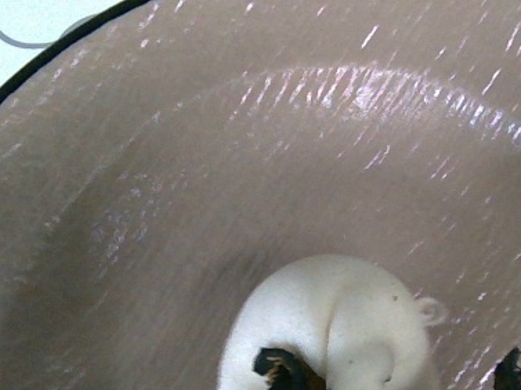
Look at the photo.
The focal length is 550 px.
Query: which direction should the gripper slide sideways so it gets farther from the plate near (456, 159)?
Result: left
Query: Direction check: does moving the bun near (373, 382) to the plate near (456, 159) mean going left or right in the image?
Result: right
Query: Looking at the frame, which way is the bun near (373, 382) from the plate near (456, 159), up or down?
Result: down
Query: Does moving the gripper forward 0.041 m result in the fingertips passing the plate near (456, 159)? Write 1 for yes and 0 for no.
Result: 0
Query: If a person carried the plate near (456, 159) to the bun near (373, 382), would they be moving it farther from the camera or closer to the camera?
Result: closer
